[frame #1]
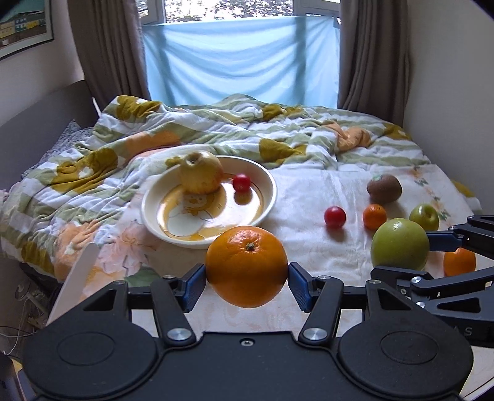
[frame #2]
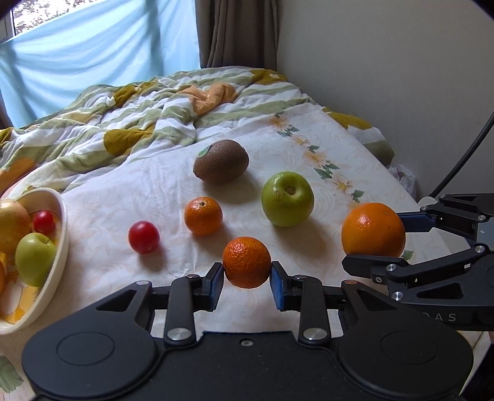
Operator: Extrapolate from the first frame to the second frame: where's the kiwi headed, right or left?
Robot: left
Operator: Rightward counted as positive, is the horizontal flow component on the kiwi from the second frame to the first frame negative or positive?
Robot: positive
